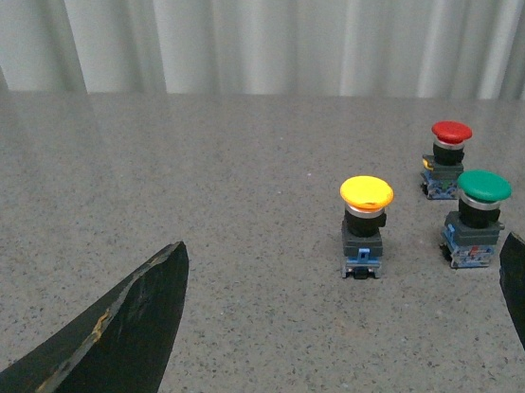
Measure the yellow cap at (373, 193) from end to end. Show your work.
Actual size ~ 3.7 cm
Endpoints: (340, 193), (392, 193)
Size in pixels = 392 - 340 = 52 px
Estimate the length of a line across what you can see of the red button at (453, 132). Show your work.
Actual size ~ 3.6 cm
Endpoints: (432, 132), (471, 132)
Size in pixels = 471 - 432 = 39 px
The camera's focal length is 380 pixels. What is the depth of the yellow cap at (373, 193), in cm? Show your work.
Depth = focal length * actual size / size in pixels = 380 * 3.7 / 52 = 27.0 cm
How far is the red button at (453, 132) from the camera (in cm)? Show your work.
Depth = focal length * actual size / size in pixels = 380 * 3.6 / 39 = 35.1 cm
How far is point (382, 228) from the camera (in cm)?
35.4
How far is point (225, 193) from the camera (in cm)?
40.2
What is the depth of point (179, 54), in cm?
65.8
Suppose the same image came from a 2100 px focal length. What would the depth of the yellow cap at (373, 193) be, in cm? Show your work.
Depth = focal length * actual size / size in pixels = 2100 * 3.7 / 52 = 149.4 cm
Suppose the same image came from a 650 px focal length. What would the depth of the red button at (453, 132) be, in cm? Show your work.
Depth = focal length * actual size / size in pixels = 650 * 3.6 / 39 = 60.0 cm
